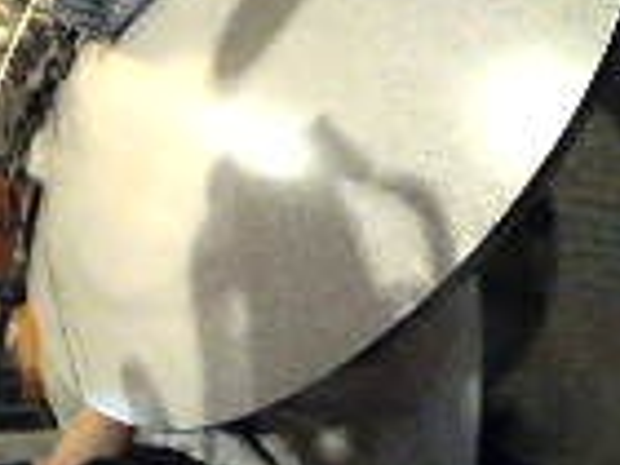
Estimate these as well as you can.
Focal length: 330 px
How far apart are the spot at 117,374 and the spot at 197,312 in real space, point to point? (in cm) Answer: 7.4 cm
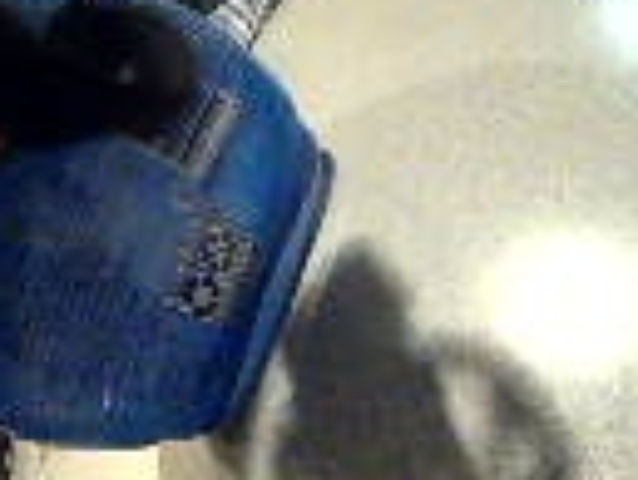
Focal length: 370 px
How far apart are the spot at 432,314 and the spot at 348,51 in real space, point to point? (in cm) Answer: 12.5 cm
